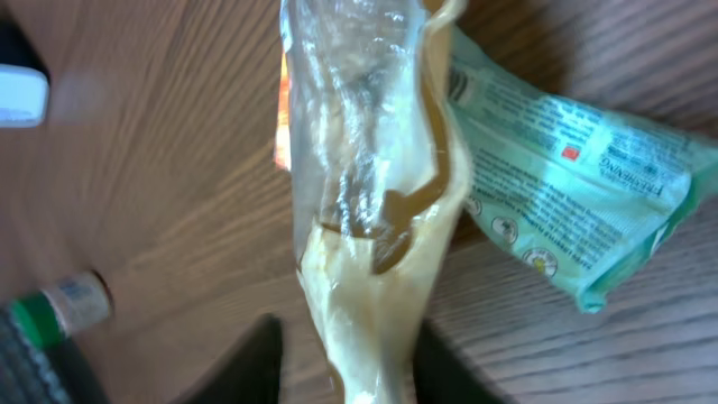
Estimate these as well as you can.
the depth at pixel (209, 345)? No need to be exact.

15 inches

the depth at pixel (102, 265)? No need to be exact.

19 inches

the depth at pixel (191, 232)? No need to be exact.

13 inches

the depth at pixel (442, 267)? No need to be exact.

8 inches

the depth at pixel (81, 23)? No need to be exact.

13 inches

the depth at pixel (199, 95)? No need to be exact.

11 inches

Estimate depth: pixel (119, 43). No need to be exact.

12 inches

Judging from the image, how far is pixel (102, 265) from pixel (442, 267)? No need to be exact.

19 inches

